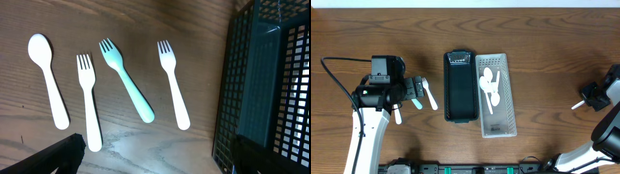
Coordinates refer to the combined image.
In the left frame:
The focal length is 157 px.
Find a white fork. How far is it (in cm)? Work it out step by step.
Location: (89, 102)
Edge pixels: (83, 53), (97, 150)
Span in pixels = √((97 − 83)² + (150 − 53)²) = 98 px
Real span ≈ 16.5 cm
Depth = focal length × real span / span in pixels = 157 × 16.5 / 98 = 26.4 cm
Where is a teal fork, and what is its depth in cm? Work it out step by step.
Location: (126, 80)
Edge pixels: (103, 39), (149, 122)
Span in pixels = √((149 − 103)² + (122 − 39)²) = 95 px
Real span ≈ 16.1 cm
Depth = focal length × real span / span in pixels = 157 × 16.1 / 95 = 26.6 cm
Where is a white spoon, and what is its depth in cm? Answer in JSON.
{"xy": [47, 80], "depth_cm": 25.5}
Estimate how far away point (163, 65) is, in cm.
26.9
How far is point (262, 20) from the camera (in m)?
0.274
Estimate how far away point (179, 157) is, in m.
0.280
